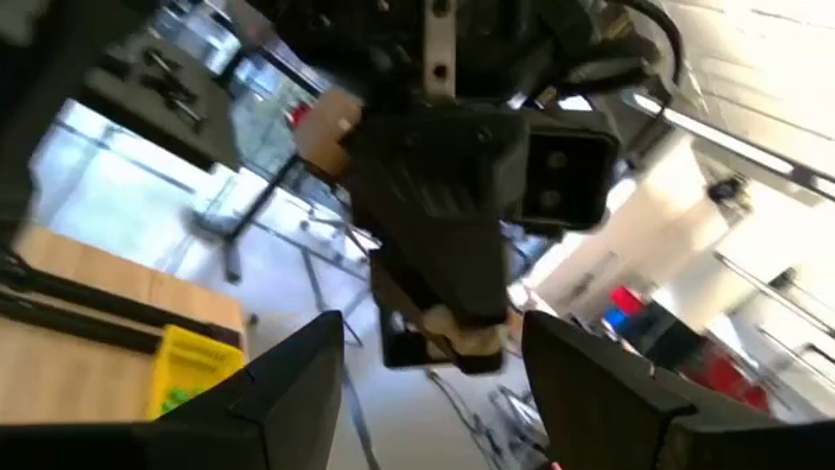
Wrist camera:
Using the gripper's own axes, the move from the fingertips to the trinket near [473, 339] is 0.011 metres right, 0.012 metres down and 0.014 metres forward.
